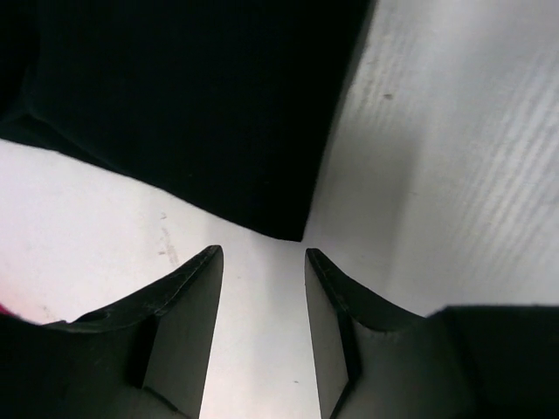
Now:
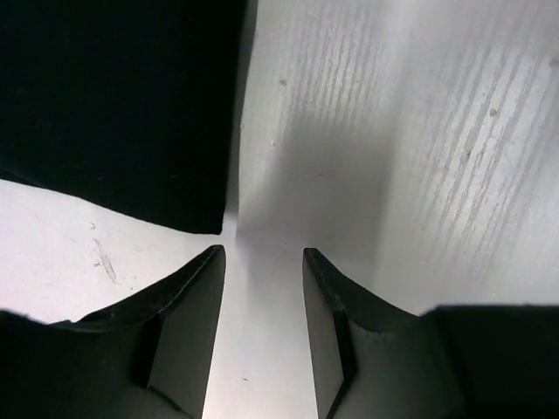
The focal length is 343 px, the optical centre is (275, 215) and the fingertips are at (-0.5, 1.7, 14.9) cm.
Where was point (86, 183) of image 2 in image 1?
[171, 177]
